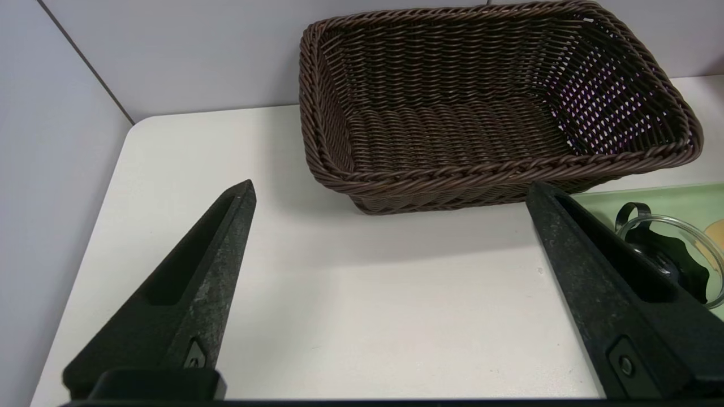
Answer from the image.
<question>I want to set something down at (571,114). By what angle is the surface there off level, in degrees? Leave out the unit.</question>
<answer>73</answer>
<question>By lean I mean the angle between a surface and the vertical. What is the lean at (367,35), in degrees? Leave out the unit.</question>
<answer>8</answer>
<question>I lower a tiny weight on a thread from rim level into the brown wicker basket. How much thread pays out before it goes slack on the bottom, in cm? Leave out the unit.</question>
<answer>9.3</answer>
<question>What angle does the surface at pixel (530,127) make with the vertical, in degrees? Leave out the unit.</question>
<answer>89</answer>
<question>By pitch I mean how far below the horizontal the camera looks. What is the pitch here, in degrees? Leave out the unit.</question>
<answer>58</answer>
